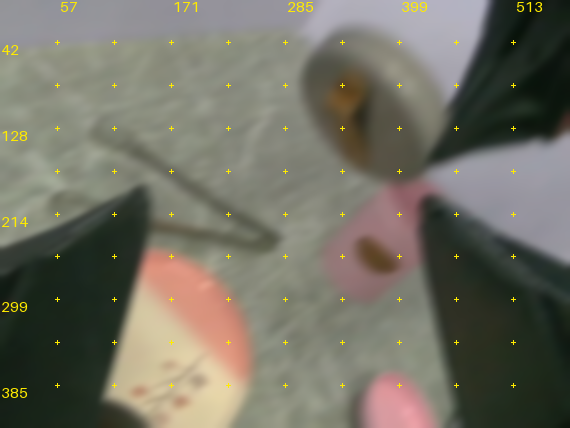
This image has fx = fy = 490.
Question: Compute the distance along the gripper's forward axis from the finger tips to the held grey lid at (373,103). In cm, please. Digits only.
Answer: 11.9

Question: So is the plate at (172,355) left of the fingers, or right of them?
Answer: left

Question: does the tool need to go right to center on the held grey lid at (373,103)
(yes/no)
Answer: yes

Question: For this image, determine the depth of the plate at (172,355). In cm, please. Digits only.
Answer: 47.4

